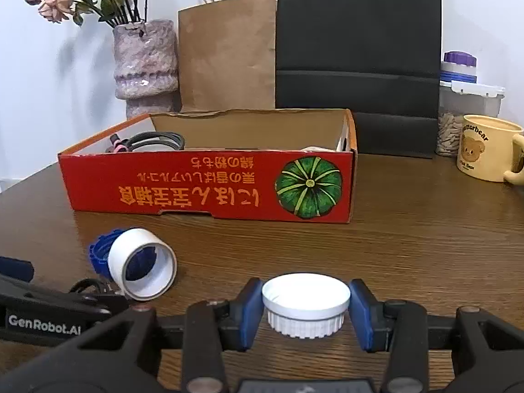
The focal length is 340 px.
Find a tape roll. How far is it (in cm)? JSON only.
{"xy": [143, 265], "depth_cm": 22.0}
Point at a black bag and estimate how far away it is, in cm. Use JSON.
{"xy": [358, 54], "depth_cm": 46.5}
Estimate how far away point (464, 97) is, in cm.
46.2
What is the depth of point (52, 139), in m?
0.783
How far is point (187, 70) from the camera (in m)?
0.582
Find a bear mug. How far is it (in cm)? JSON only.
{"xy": [491, 155], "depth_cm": 40.4}
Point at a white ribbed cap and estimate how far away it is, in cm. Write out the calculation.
Location: (306, 304)
Endpoints: (264, 306), (348, 306)
Apparent size = 348 - 264 = 84 px
Real size: about 3.2 cm
Distance = focal length * real size / apparent size = 340 * 3.2 / 84 = 13.0 cm
